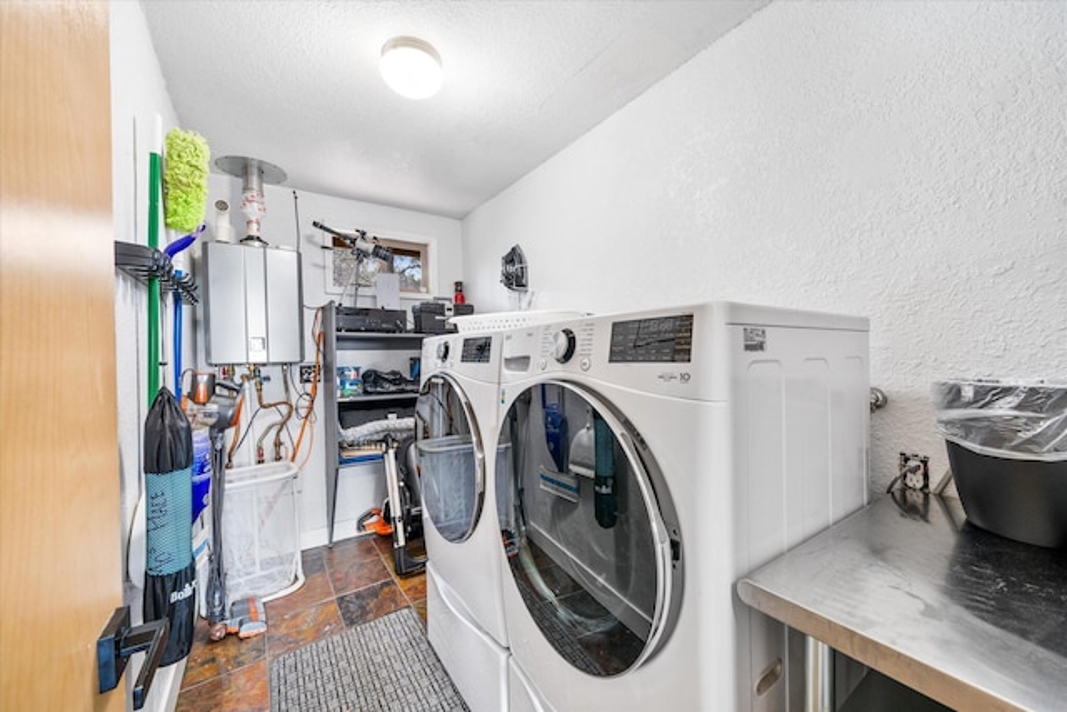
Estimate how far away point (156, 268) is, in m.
1.111
